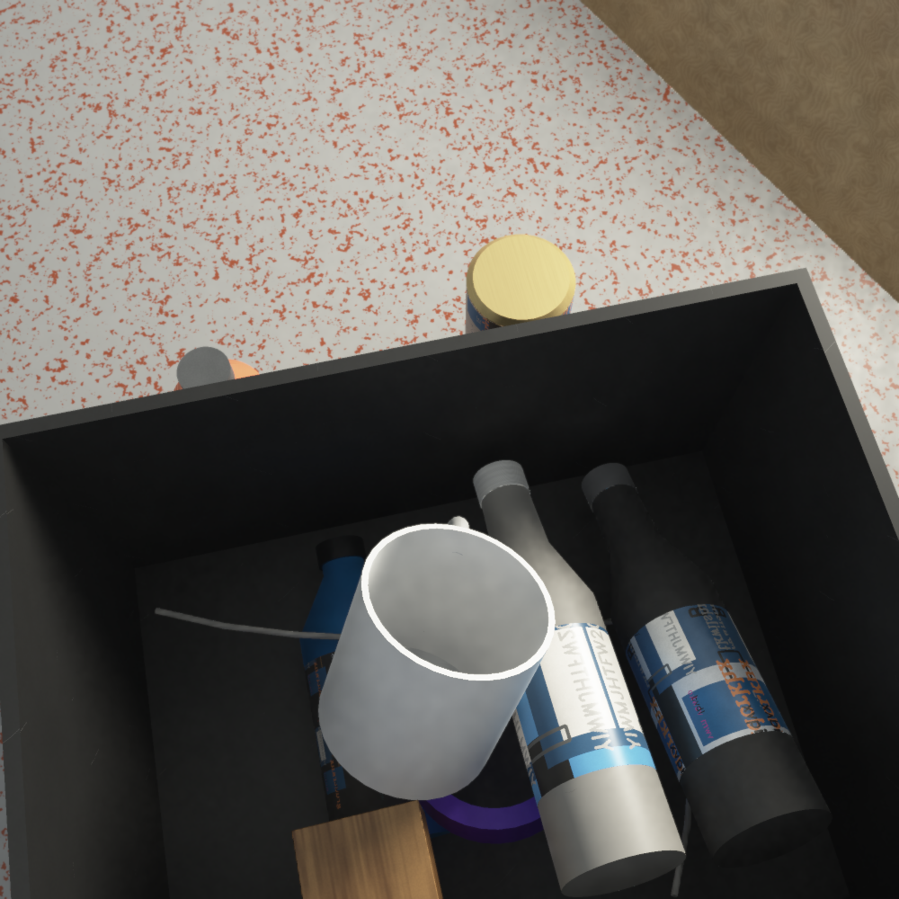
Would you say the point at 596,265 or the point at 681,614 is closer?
the point at 681,614

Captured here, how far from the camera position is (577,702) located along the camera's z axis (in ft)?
1.67

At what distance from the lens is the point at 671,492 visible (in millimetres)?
708

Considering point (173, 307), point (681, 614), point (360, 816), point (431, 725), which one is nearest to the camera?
point (431, 725)

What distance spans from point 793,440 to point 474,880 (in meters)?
0.31

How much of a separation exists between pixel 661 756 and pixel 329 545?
239 mm

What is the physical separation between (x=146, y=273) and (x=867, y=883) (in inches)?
24.22

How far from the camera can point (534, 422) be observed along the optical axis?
0.61 m

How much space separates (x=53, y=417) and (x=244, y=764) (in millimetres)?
262

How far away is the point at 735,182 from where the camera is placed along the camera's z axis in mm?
805

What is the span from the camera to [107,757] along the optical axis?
21.67 inches

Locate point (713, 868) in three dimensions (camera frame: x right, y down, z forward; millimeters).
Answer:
(154, 245, 619)

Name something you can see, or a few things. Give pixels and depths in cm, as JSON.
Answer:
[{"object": "mug", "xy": [447, 625], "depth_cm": 55.8}]

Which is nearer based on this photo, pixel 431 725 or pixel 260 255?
pixel 431 725

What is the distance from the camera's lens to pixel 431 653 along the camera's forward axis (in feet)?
1.88

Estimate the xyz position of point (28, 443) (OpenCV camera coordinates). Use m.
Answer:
(-0.198, -0.003, 0.499)

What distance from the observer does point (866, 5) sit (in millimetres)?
801

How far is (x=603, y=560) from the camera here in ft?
2.26
